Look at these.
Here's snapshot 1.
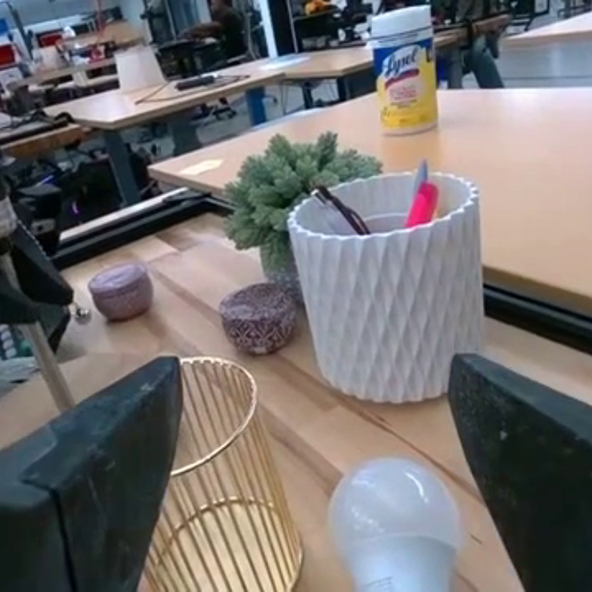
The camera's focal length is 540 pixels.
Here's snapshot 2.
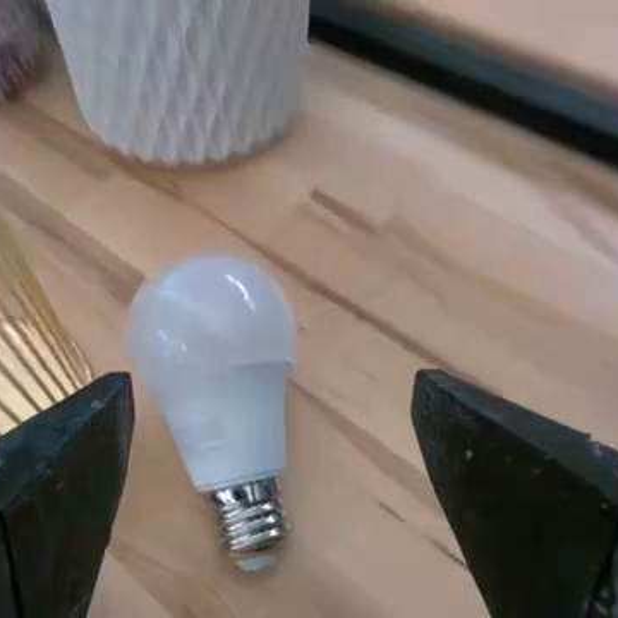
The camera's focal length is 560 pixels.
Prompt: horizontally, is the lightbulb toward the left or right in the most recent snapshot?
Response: Left

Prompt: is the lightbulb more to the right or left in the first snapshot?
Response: Right

